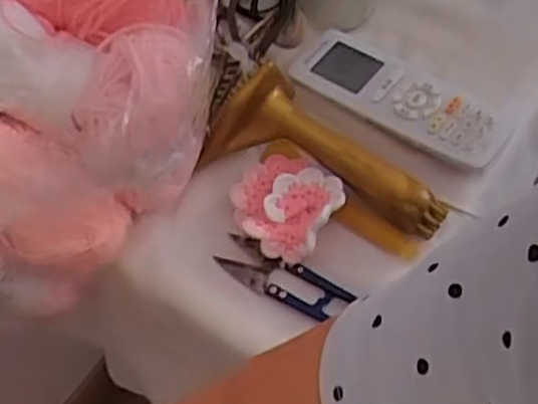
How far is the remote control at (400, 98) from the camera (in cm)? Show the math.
Edges: (305, 51), (499, 150)
Physical size parallel to the image plane ≈ 14.5 cm
Size in the image = √((499 − 305)² + (150 − 51)²) = 218 px
Focal length ≈ 740 px
Distance = focal length × physical size ÷ size in the image = 740 × 14.5 ÷ 218 = 49.2 cm
